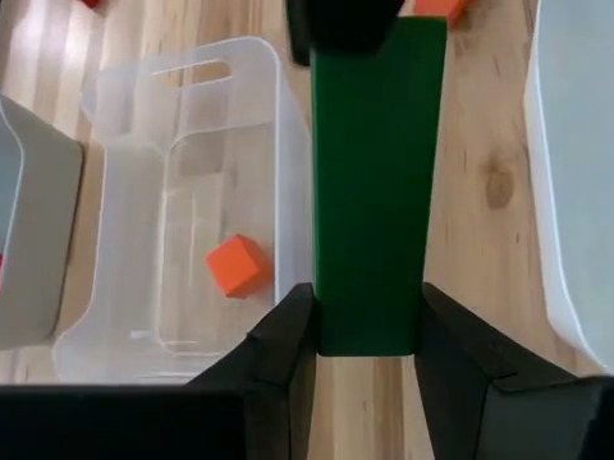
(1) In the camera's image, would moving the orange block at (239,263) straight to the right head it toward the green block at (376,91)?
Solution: yes
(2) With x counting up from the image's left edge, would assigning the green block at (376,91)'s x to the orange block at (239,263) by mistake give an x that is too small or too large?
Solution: too large
